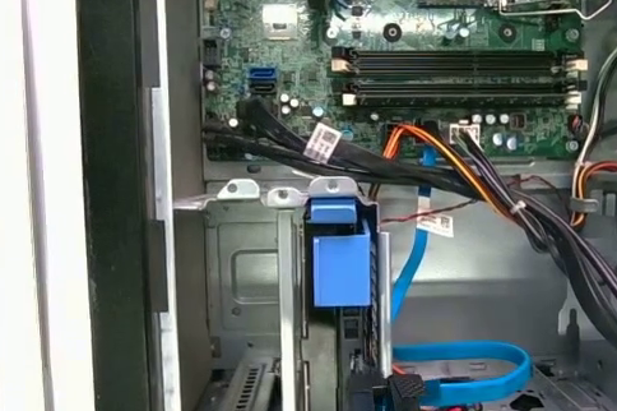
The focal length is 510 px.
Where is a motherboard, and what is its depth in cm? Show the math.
Location: (349, 12)
Edges: (203, 24), (580, 24)
Span in the image = 580 - 203 = 377 px
True span: about 24.4 cm
Distance from the camera = focal length * true span / span in the image = 510 * 24.4 / 377 = 33.0 cm
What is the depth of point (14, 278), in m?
0.336
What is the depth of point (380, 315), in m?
0.199
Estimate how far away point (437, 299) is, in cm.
35.3
